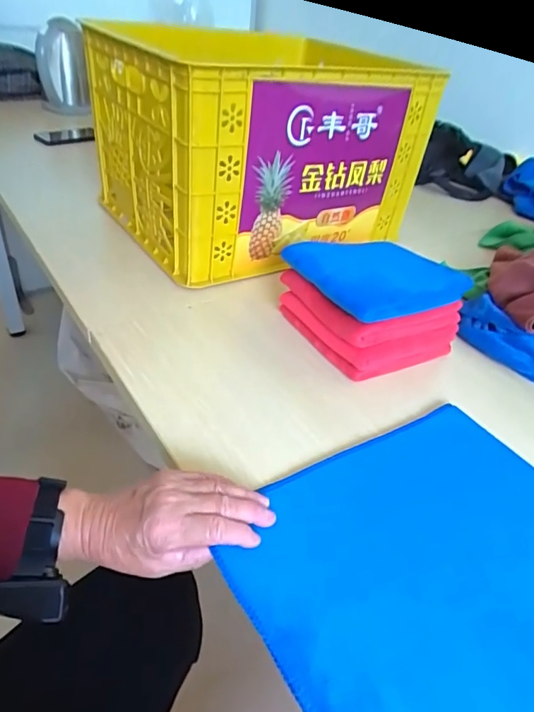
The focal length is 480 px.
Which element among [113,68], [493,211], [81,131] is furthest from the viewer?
[81,131]

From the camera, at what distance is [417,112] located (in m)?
0.822

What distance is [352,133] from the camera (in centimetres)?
75.8

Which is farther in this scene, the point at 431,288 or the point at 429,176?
the point at 429,176

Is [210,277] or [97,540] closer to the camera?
[97,540]

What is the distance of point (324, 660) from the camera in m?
0.320

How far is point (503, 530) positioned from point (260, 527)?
213 millimetres

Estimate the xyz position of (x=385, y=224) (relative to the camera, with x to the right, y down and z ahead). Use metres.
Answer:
(0.229, -0.253, 0.931)

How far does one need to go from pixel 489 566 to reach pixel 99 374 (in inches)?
50.01

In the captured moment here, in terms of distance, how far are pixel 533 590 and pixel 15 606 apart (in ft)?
1.303

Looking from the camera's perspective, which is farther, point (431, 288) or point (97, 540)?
point (431, 288)

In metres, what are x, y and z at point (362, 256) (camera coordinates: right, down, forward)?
(0.128, -0.134, 0.646)

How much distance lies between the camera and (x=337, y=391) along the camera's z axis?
0.554 meters

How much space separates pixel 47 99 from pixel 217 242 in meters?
1.327

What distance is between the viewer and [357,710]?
300mm

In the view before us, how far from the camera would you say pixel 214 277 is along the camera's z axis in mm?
734

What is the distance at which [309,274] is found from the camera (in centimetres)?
58.8

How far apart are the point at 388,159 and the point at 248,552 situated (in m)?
0.703

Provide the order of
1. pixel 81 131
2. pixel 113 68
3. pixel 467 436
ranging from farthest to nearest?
1. pixel 81 131
2. pixel 113 68
3. pixel 467 436

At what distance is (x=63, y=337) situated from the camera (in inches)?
58.56

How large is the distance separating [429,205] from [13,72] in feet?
5.184

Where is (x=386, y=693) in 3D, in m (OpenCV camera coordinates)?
(0.077, 0.216, 0.308)

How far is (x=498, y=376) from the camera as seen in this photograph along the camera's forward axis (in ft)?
2.062
